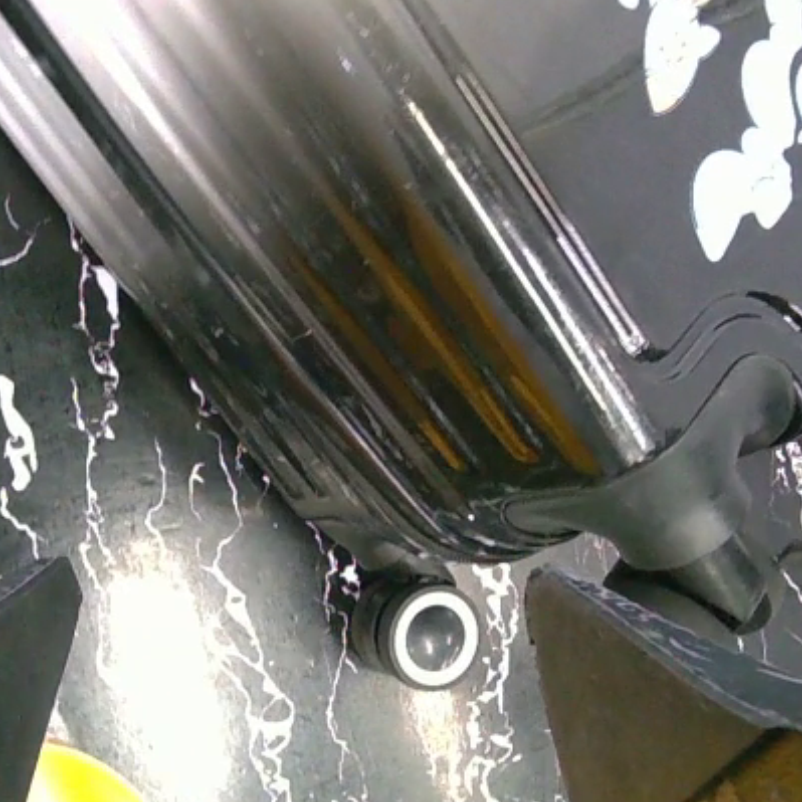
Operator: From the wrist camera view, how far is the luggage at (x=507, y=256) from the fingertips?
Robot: 10.4 cm
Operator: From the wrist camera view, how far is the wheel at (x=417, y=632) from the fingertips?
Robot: 25.0 cm
